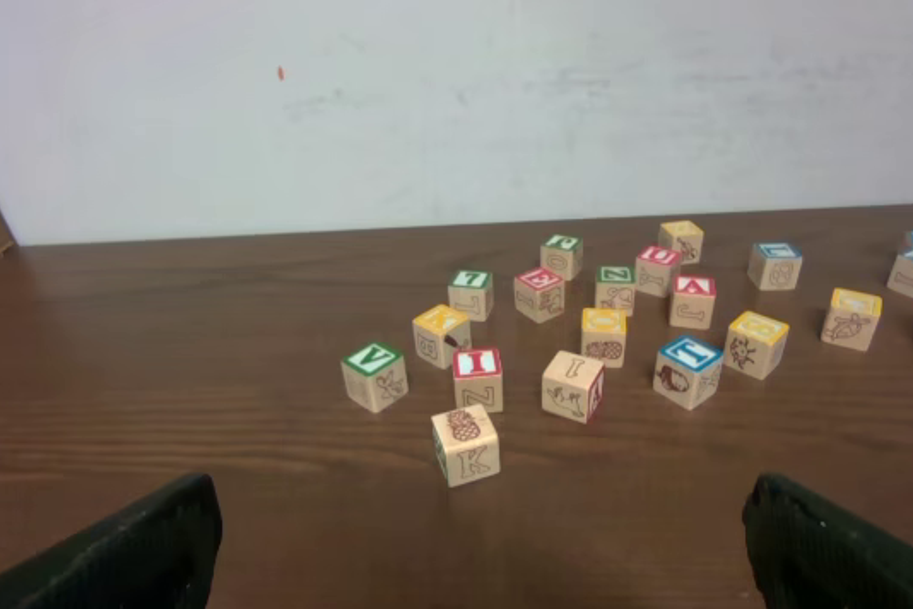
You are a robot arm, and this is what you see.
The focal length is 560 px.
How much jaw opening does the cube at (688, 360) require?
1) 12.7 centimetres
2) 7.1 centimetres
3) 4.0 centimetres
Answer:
3)
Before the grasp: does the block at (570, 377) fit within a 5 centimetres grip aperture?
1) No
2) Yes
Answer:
2)
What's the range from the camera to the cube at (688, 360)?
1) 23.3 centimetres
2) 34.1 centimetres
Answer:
2)
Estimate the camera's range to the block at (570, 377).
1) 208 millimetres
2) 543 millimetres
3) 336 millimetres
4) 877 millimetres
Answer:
3)
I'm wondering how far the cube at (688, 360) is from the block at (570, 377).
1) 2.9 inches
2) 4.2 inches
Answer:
1)
